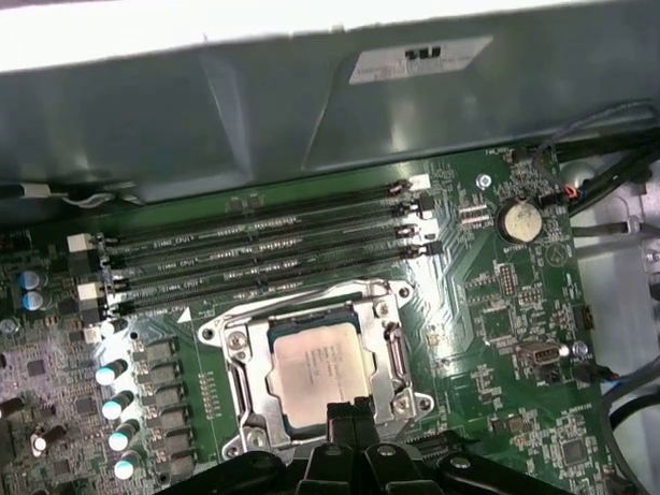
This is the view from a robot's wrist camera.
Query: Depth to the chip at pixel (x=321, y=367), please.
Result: From the lens, the chip at pixel (x=321, y=367) is about 19.3 cm away.
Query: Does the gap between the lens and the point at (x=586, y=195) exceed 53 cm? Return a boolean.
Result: false
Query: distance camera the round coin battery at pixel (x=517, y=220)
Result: In camera coordinates, the round coin battery at pixel (x=517, y=220) has a depth of 21.2 cm.
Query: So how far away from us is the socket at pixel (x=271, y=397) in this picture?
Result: From where the picture was taken, the socket at pixel (x=271, y=397) is about 19.0 cm away.
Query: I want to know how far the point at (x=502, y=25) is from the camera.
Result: In camera coordinates, the point at (x=502, y=25) has a depth of 8.6 cm.
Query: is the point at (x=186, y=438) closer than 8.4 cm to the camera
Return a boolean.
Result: false
